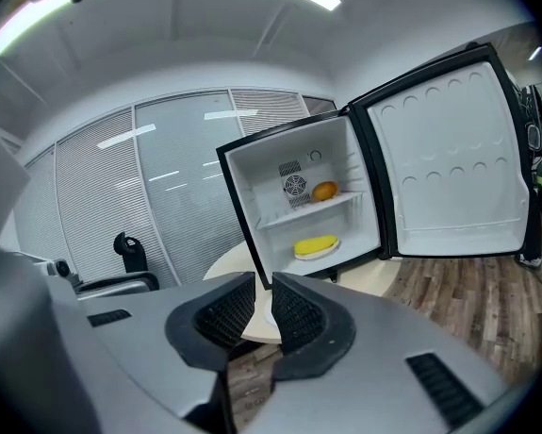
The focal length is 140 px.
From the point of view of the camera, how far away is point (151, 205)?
3.419ft

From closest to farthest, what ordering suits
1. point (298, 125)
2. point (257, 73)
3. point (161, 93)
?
point (298, 125)
point (161, 93)
point (257, 73)

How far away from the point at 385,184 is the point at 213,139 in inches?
58.76

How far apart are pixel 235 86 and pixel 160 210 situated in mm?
1683

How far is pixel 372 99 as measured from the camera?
24.0cm

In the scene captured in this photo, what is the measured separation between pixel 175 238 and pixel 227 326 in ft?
4.435

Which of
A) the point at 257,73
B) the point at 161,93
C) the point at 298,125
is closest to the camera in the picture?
the point at 298,125

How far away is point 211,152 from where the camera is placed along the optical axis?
49.81 inches

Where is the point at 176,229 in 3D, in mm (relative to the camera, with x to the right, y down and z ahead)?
(-849, 128, 1142)

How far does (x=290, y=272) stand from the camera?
17.85 inches

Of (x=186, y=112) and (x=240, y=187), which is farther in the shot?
(x=186, y=112)

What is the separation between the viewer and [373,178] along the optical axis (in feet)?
1.111

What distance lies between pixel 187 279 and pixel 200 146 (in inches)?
51.32

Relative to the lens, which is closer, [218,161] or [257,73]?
[218,161]

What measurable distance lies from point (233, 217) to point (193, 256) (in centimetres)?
52.6

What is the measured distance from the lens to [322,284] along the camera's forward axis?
0.285 ft

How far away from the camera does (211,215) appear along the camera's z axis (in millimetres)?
1275

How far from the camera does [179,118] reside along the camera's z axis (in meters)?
1.107

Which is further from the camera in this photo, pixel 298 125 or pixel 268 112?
pixel 268 112

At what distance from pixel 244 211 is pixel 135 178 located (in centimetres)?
134.8

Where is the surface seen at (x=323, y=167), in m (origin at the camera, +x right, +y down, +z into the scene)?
(0.221, -0.203, 0.553)

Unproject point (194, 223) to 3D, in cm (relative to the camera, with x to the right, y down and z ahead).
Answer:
(-69.9, 6.5, 120.9)

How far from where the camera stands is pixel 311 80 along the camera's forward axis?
6.080 ft
